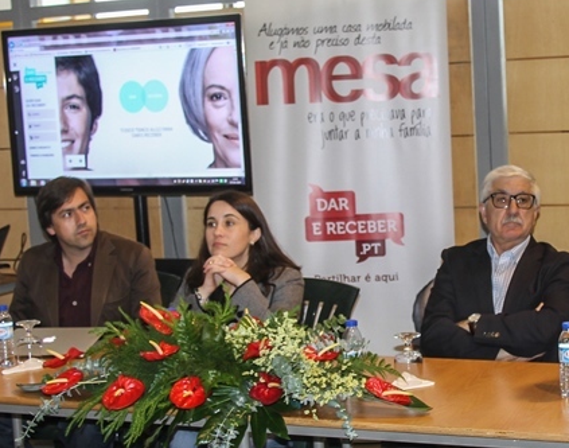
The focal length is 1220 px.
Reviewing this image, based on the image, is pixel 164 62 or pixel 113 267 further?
pixel 164 62

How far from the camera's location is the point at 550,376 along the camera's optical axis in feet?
11.1

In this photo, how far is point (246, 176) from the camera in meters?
5.69

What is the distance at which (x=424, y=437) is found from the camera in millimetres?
2955

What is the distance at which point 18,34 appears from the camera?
19.7ft

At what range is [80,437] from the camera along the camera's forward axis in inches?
168

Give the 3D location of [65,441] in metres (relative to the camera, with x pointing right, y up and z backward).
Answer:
(-0.78, -0.78, -4.37)

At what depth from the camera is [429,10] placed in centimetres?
530

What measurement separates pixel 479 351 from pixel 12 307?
1803 mm

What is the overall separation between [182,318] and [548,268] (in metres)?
1.34

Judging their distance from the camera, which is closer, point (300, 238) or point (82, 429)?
point (82, 429)

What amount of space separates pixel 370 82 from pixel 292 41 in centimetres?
41

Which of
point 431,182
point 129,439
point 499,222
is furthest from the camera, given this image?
point 431,182

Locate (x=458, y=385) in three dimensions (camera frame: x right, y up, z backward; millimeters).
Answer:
(482, -448, -3360)

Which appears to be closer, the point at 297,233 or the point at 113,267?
the point at 113,267

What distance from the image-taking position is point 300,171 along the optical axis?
556 cm

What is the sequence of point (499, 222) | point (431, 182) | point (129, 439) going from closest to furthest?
1. point (129, 439)
2. point (499, 222)
3. point (431, 182)

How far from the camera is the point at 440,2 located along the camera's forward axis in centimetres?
530

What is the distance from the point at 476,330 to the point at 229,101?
2254 mm

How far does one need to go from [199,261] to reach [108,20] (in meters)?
2.52

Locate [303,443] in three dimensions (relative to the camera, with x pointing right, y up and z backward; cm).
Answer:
(6, -68, -378)

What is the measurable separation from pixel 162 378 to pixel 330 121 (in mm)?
2597

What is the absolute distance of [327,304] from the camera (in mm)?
4310
